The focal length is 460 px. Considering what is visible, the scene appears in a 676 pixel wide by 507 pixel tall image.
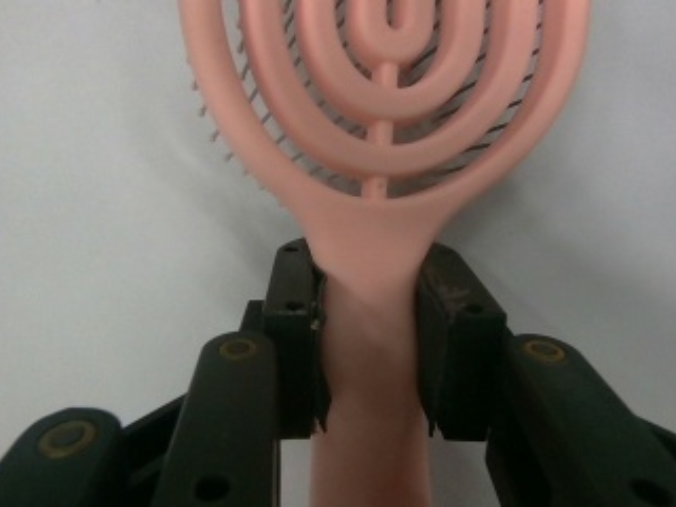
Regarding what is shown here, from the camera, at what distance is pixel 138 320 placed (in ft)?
0.359

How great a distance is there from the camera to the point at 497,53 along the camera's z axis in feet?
0.222

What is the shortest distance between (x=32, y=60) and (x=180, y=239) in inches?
2.24

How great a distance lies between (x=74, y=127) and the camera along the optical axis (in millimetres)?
108

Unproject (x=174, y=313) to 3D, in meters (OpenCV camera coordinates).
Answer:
(-0.040, 0.015, 0.110)

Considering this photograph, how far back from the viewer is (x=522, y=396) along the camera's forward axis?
6.1cm

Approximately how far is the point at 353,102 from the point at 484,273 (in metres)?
0.064

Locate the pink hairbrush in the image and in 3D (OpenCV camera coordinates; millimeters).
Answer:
(379,136), at (6, -17, 68)

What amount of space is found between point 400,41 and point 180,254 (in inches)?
2.79

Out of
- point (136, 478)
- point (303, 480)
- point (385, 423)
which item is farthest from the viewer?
point (303, 480)

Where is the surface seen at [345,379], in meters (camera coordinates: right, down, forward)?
(0.001, 0.021, 0.077)

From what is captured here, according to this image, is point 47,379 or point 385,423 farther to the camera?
point 47,379

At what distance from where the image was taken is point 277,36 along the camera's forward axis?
61mm

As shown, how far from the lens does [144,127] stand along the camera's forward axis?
0.358ft

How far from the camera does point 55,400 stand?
10.9 cm

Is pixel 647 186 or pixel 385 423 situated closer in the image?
pixel 385 423

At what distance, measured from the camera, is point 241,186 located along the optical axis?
110 millimetres
